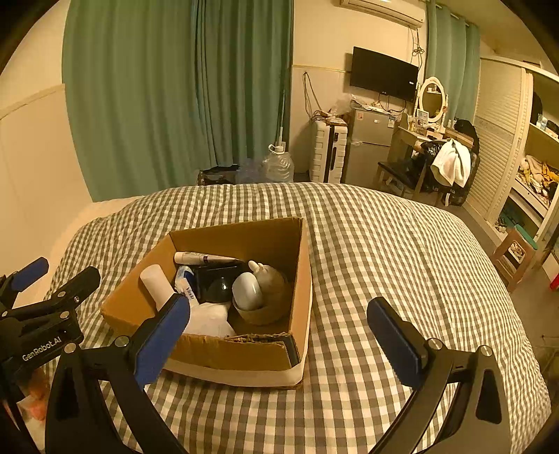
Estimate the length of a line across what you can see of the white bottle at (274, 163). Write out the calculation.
Physical size: about 24.4 cm
Opposite edges: (262, 163), (293, 163)
Size in the image = 293 - 262 = 31 px
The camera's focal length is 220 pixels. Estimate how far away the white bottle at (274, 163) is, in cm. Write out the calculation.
Distance = focal length * physical size / size in the image = 220 * 24.4 / 31 = 173.2 cm
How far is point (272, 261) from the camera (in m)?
0.32
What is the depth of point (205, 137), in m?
1.96
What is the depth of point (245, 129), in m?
2.01
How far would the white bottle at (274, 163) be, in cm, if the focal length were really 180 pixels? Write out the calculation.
Distance = focal length * physical size / size in the image = 180 * 24.4 / 31 = 141.7 cm
